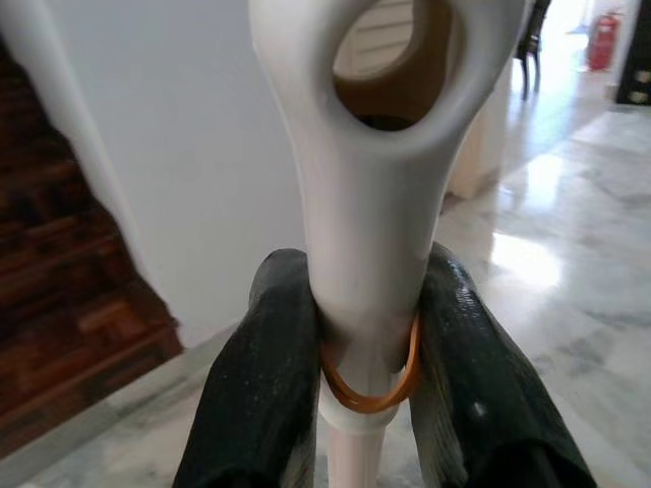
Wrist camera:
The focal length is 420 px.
Taking depth into account, what's the distance between point (44,397) and point (385,362) (millimeters)? Roughly is fine. Don't use digits.
One thousand twenty-three millimetres
At what distance from the camera does point (85,118) appear (millimeters)? Roughly is fine. Don't use digits.
Seven hundred seventy-eight millimetres
Measure point (186,40) to point (159,216), straight line. [millimeters] Roughly is fine. Don't use digits.
Three hundred sixty millimetres
